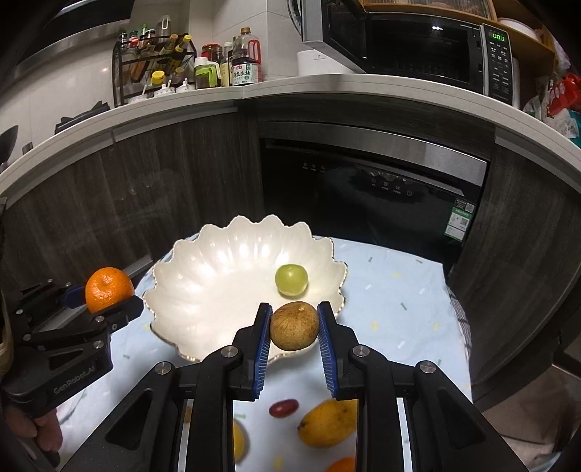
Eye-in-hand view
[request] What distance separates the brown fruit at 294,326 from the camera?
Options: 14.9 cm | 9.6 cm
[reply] 9.6 cm
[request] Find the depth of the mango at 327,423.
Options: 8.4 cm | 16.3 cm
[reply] 16.3 cm
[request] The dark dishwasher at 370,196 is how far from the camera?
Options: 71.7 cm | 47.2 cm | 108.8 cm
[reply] 47.2 cm
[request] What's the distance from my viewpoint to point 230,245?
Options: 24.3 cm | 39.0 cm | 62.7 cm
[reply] 39.0 cm
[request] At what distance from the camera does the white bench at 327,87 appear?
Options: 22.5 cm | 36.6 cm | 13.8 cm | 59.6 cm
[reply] 36.6 cm
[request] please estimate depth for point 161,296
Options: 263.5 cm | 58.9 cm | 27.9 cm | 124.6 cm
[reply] 27.9 cm
